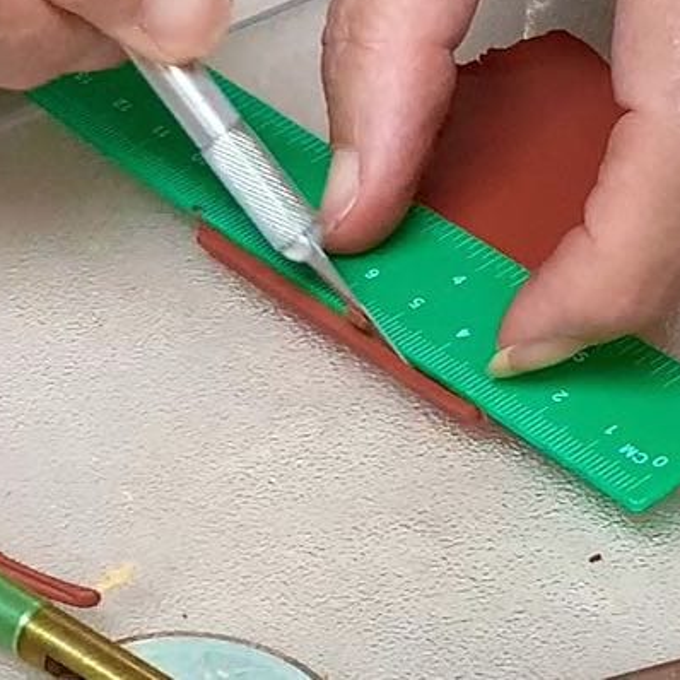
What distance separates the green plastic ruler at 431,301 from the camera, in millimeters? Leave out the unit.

483

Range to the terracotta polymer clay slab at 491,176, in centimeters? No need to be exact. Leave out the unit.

50

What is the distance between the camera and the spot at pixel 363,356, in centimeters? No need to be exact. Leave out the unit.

48

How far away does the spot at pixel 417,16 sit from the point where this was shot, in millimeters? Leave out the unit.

491

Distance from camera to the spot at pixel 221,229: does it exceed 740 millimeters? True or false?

false

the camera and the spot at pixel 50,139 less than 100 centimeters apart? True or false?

true

